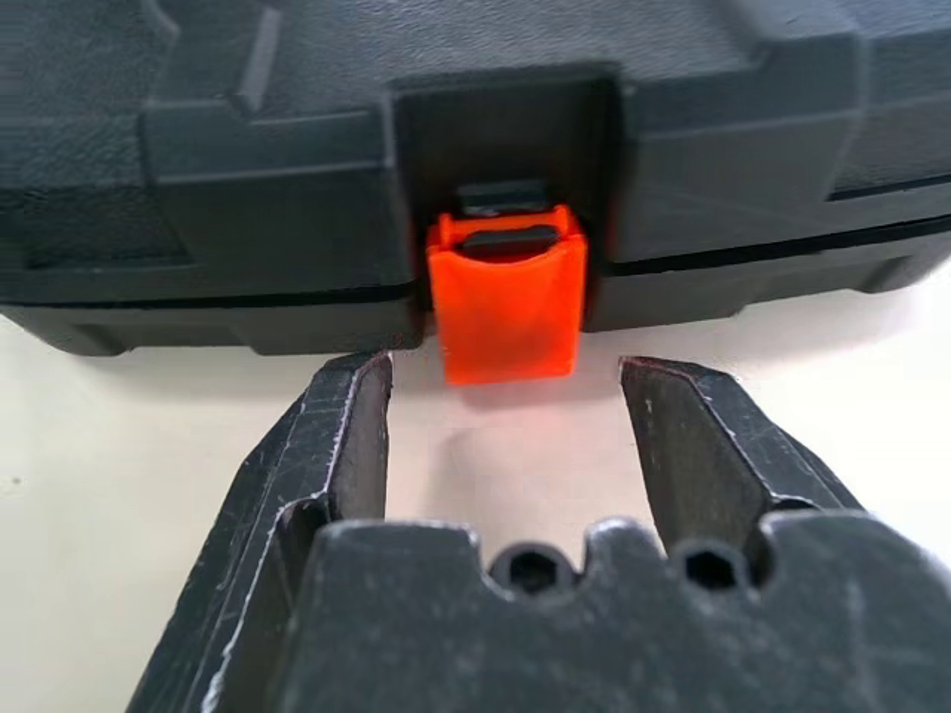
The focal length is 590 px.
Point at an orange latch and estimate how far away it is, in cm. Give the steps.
Position in the image: (507, 275)
Opposite edges: (435, 301), (583, 289)
Size in the image = sqrt((583 - 435)^2 + (301 - 289)^2) = 148 px
Real size: about 2.5 cm
Distance from the camera = focal length * real size / size in the image = 590 * 2.5 / 148 = 10.0 cm
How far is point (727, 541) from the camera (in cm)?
6.9
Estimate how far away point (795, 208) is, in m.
0.096
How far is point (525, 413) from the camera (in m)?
0.126
